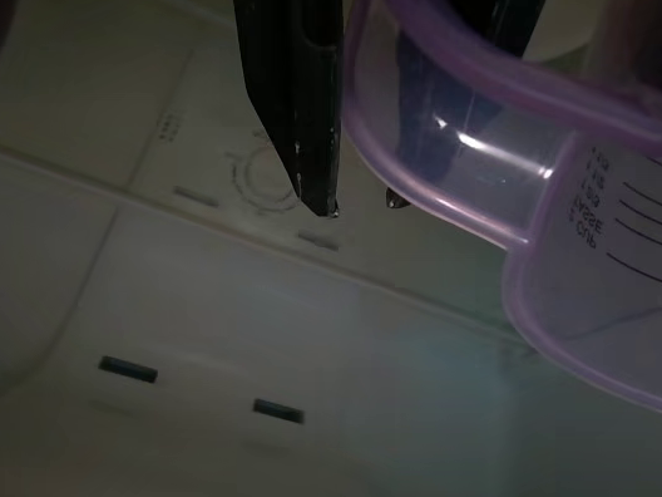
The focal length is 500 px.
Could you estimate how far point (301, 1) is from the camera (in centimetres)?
6.7

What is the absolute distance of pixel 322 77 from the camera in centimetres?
7.6

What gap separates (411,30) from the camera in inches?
3.22

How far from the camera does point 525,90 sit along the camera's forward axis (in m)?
0.081

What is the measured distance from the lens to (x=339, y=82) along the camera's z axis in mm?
78

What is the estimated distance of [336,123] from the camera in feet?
0.273

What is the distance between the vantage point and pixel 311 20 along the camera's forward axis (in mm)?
68

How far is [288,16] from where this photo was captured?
69mm

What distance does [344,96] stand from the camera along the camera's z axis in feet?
0.283
